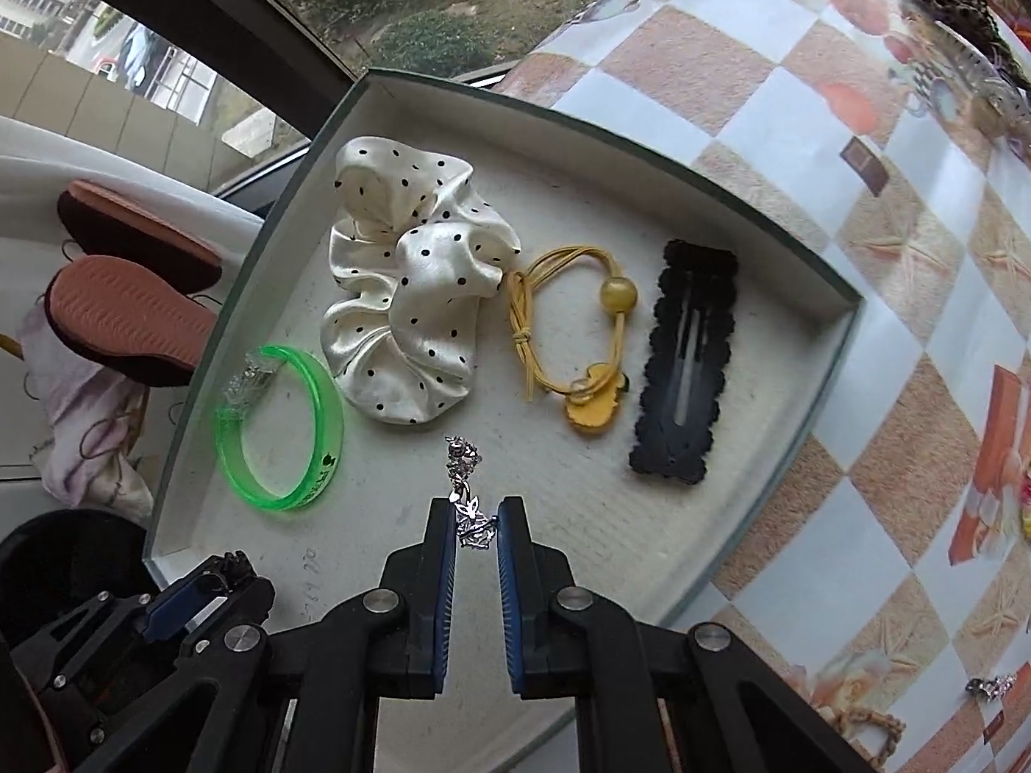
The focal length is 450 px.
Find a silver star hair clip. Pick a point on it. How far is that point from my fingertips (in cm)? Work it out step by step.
Where the fingertips would meet: at (476, 525), depth ≈ 12.9 cm
Silver star hair clip: at (474, 526), depth ≈ 12.9 cm
Ahead = object depth - fingertip depth = 12.9 - 12.9 = 0.0 cm
Right of the fingertips ≈ 0.0 cm
Down from the fingertips ≈ 0.0 cm
Straight-line distance = √(ahead² + right² + down²) = √(0.0² + 0.0² + 0.0²) = 0.0 cm
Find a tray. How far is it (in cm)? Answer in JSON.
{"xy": [641, 540], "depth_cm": 14.8}
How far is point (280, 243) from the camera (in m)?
0.18
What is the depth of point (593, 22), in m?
0.16
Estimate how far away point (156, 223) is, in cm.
38.8
